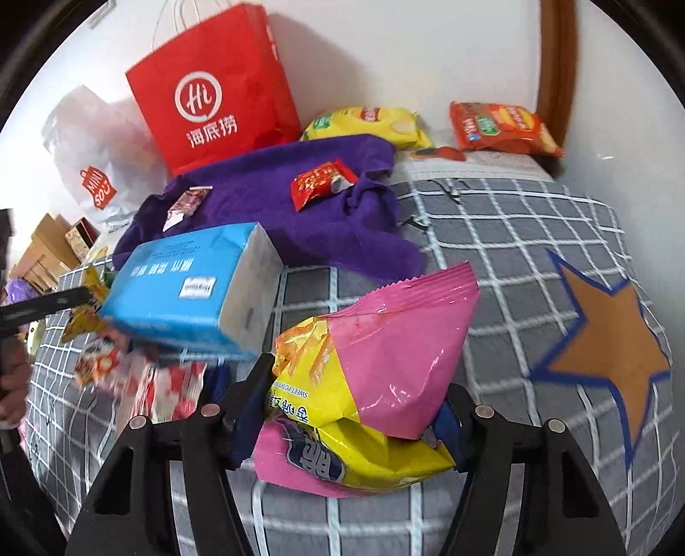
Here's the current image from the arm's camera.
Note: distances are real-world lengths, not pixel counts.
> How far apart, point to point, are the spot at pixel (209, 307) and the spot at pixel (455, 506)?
Between the spot at pixel (209, 307) and the spot at pixel (455, 506), the distance is 173 millimetres.
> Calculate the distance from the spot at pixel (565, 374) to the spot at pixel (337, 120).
The spot at pixel (565, 374) and the spot at pixel (337, 120) are 402 millimetres apart.
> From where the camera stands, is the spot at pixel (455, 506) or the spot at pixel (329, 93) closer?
Between the spot at pixel (455, 506) and the spot at pixel (329, 93), the one that comes first in depth is the spot at pixel (455, 506).
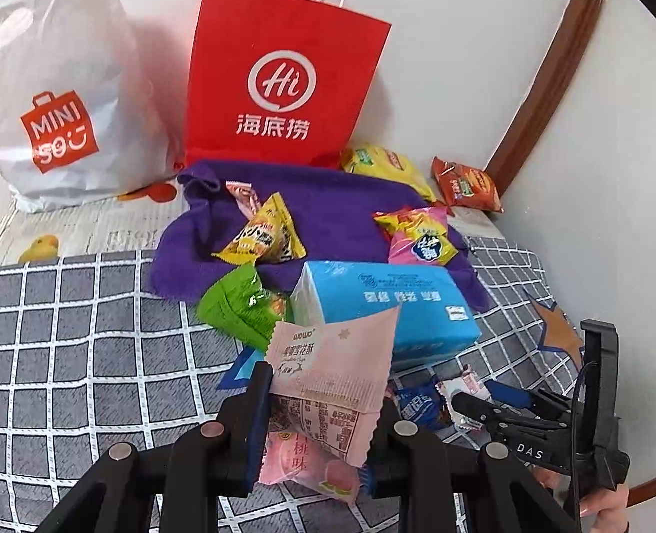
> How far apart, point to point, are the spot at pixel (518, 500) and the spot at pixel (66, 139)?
Between the spot at pixel (518, 500) and the spot at pixel (66, 139), the distance is 427 millimetres.
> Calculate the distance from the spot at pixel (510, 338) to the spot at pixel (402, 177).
The spot at pixel (510, 338) and the spot at pixel (402, 177) are 309 millimetres apart.
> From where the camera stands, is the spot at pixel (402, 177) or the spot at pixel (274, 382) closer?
Between the spot at pixel (402, 177) and the spot at pixel (274, 382), the one that comes first in depth is the spot at pixel (274, 382).
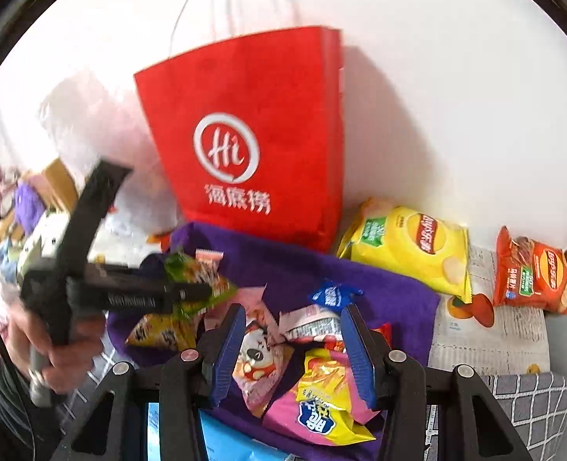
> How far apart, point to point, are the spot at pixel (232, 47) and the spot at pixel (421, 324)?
Between the spot at pixel (232, 47) and the spot at pixel (421, 324), the distance is 314 millimetres.
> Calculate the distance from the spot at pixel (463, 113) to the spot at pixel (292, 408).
The spot at pixel (463, 113) and the spot at pixel (292, 408) are 355 millimetres apart.
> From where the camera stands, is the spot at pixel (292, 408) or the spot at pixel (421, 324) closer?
Between the spot at pixel (292, 408) and the spot at pixel (421, 324), the one that comes first in depth is the spot at pixel (292, 408).
